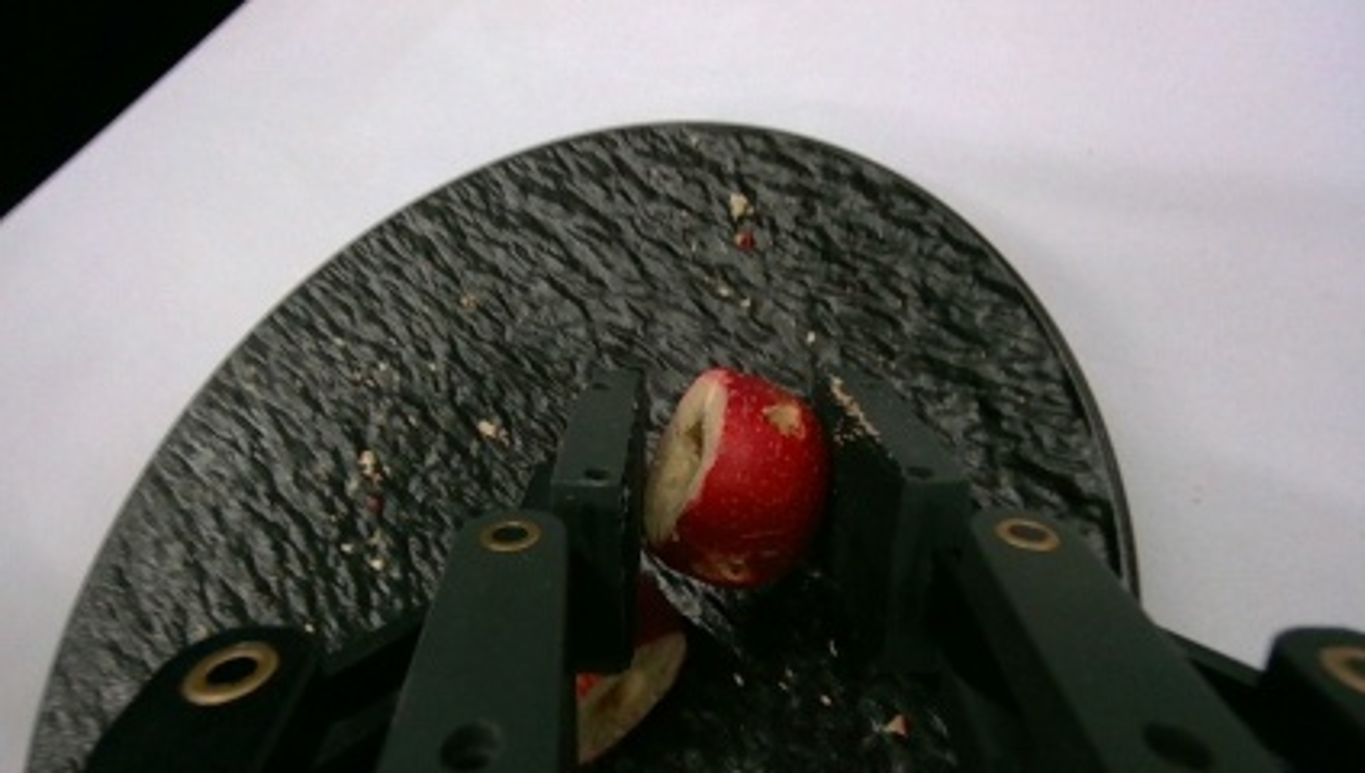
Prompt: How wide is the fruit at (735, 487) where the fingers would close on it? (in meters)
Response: Around 0.023 m, I'd say.

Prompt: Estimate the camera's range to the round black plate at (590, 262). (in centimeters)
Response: 17.0 cm.

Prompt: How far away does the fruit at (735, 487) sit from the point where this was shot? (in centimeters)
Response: Roughly 8.5 cm.

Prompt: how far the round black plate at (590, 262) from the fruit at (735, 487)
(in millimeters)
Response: I'd say 99 mm.

